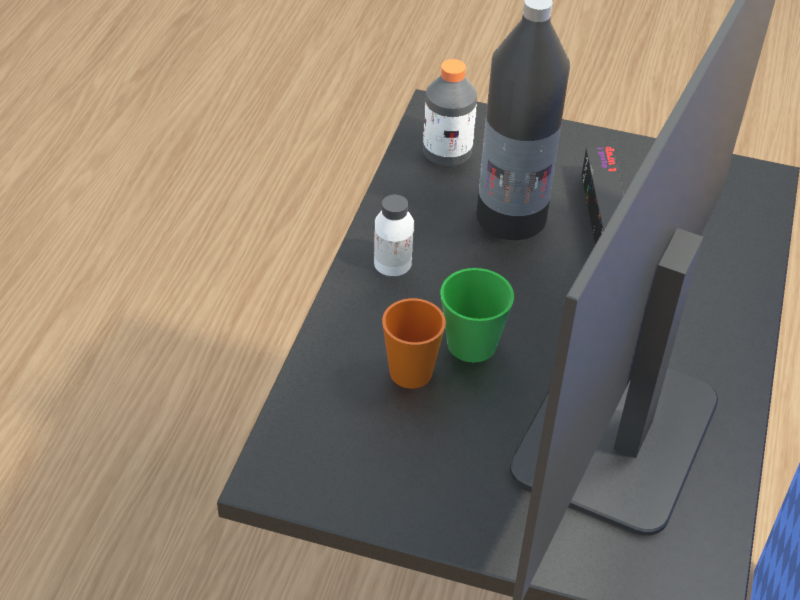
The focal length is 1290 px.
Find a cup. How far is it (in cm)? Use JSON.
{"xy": [412, 327], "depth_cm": 141.4}
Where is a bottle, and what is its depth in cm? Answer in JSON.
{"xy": [522, 126], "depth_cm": 145.6}
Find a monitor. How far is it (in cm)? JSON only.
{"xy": [639, 322], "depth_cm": 118.8}
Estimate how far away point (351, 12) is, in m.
3.538
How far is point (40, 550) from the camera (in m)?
2.321
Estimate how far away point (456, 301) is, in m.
1.447
